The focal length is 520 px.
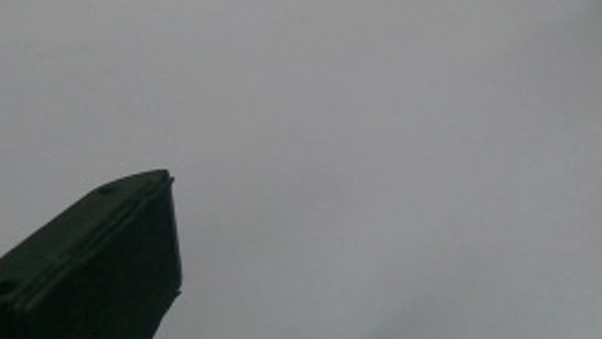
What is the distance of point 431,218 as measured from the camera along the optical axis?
19.3 cm

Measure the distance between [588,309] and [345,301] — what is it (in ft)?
0.27

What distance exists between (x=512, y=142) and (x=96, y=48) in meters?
0.21

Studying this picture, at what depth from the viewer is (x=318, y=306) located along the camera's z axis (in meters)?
0.17

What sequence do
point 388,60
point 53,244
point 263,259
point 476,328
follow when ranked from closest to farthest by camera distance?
point 53,244 → point 476,328 → point 263,259 → point 388,60

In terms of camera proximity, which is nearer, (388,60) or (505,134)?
(505,134)

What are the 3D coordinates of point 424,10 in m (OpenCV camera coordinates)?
(0.078, -0.100, 0.316)

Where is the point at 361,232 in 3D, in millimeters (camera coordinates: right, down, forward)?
(23, 23, 188)

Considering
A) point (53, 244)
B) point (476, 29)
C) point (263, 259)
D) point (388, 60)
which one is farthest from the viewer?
point (476, 29)

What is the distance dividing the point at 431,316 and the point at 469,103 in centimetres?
12.2

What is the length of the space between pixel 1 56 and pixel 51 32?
2.8 cm

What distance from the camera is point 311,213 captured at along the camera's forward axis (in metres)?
0.20

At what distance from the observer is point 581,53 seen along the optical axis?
0.28 m

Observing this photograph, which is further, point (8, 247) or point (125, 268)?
point (8, 247)

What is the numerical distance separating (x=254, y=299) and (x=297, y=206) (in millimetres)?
42

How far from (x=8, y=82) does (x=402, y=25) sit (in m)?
0.20

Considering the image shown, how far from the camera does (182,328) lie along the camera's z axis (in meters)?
0.16

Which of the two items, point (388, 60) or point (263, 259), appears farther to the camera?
point (388, 60)

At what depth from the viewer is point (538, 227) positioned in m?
0.19

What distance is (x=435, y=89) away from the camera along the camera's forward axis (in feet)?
0.84

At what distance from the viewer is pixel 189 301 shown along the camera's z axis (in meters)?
0.17

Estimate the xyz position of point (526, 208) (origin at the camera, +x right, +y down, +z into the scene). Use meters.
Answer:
(0.090, 0.016, 0.196)

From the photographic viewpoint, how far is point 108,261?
0.242 ft
